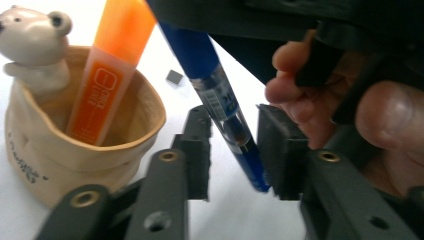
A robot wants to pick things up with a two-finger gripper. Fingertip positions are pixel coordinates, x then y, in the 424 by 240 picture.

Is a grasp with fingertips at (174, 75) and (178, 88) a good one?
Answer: Yes

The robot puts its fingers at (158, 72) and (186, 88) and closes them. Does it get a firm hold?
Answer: Yes

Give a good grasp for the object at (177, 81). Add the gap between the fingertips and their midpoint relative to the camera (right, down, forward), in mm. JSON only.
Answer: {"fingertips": [[153, 74], [190, 87]], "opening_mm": 53, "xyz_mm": [-52, -52, 287]}

